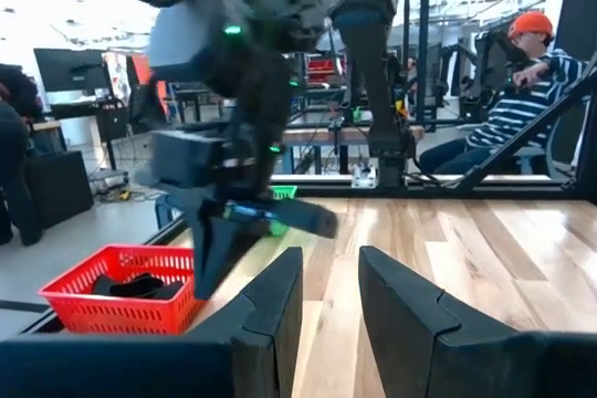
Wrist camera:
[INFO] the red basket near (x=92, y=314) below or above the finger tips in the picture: Below
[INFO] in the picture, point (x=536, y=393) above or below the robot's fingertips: Below
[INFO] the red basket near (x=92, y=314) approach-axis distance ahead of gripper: 198 millimeters
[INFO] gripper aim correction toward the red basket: Left 220 millimeters; down 171 millimeters
